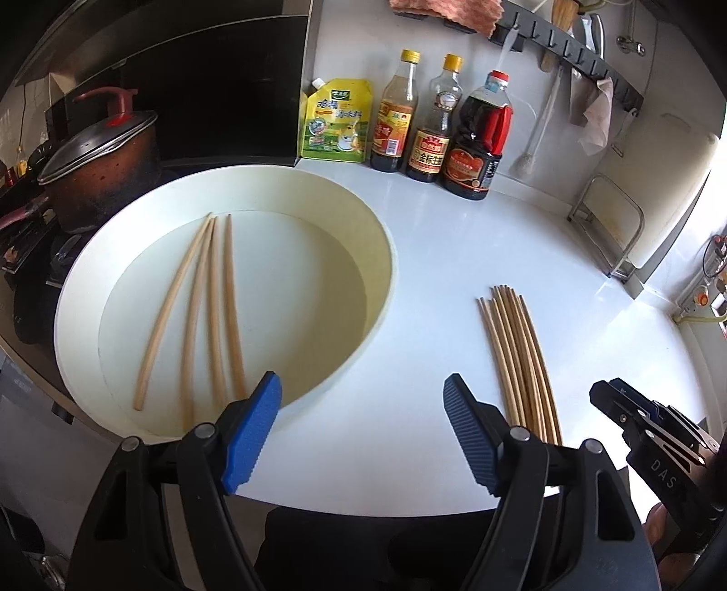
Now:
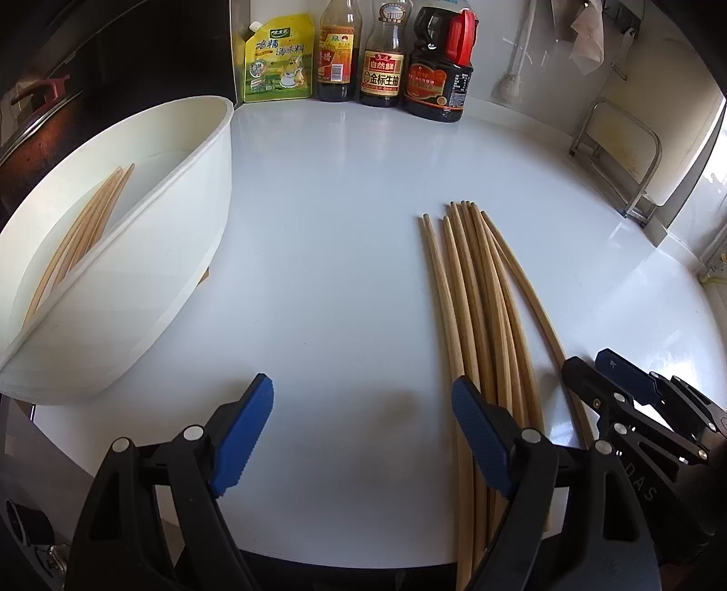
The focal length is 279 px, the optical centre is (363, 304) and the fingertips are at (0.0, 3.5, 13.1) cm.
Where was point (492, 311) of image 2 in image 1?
[526, 367]
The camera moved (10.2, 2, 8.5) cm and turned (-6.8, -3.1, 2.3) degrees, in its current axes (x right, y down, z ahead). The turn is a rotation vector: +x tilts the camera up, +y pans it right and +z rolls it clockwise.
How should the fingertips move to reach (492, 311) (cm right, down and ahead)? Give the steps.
In image 1: (526, 367)
Lens distortion: too large to triangulate
Estimated depth ≈ 15.1 cm
Right of the camera ≈ 7.6 cm
Down from the camera ≈ 0.4 cm
Offset = (right, down, depth) - fingertips = (7.6, 0.4, 15.1) - (0.0, 3.5, 13.1) = (7.6, -3.1, 2.0) cm
Between the fingers? no
